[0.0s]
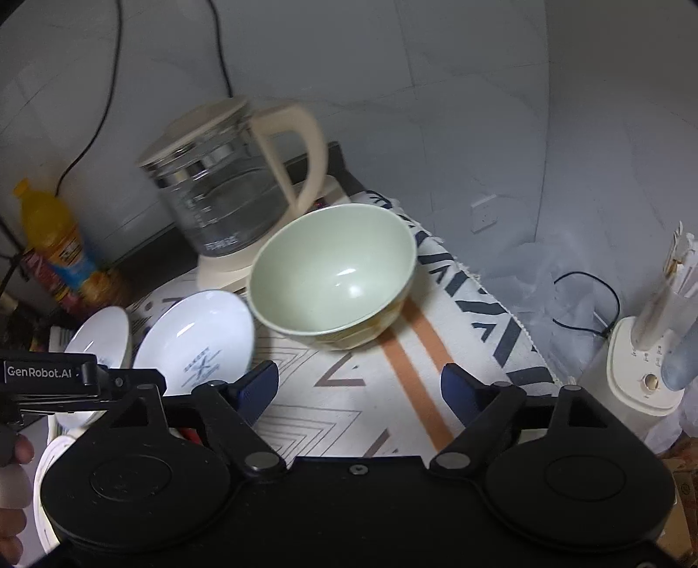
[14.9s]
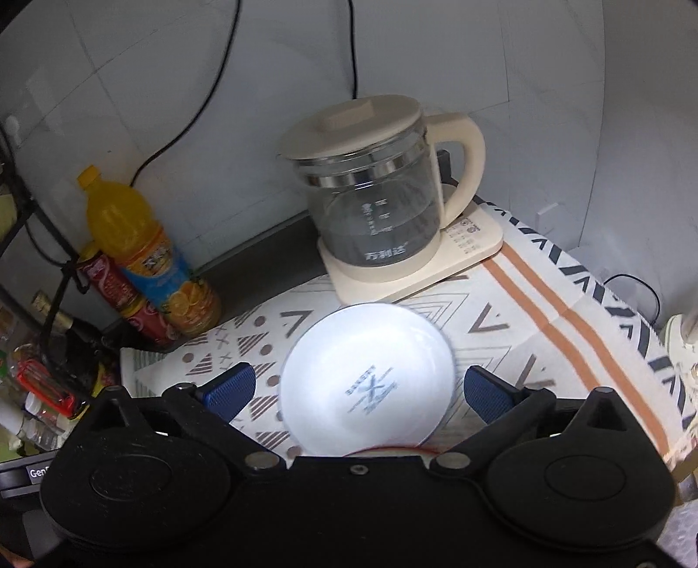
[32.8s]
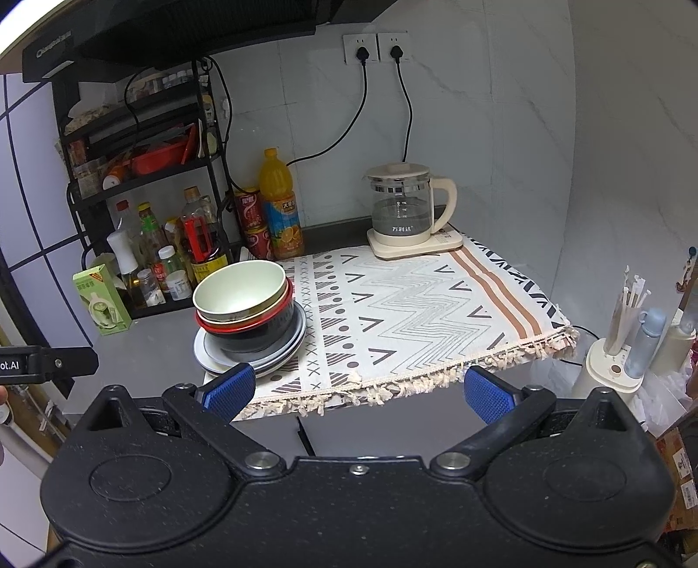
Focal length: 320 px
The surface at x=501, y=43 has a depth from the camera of 696mm.
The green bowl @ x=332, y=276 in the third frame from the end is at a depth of 355mm.
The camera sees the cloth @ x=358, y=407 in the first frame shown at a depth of 262mm.
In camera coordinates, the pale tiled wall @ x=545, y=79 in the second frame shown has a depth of 481mm.
